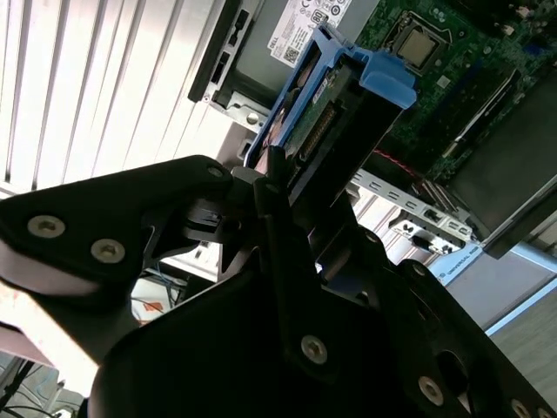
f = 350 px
Given the disk seen at (344,108) and the surface at (183,92), return the one farther from the camera. Answer: surface at (183,92)
What distance is the surface at (363,268) from the camera at, in inches? Roughly is fine. Digits only. Answer: 4
Pick the nearer of the surface at (470,366) and the surface at (475,117). Answer: surface at (470,366)
So how far is the disk seen at (344,108) from the surface at (31,126), in inches? Roughly is fine. Digits only. Answer: 21
